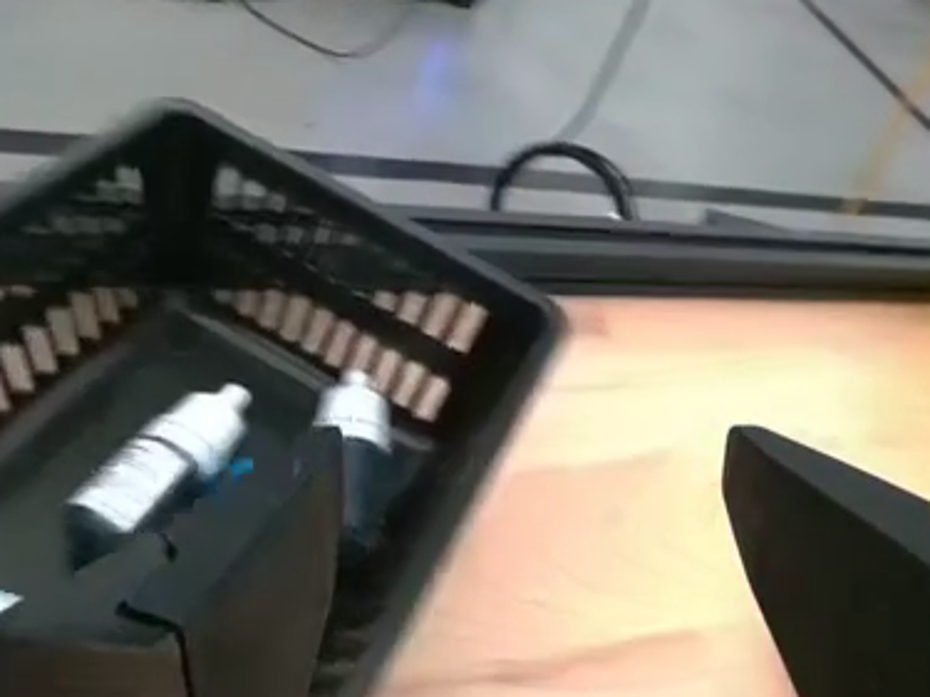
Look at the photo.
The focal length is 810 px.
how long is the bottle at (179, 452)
5.2 cm
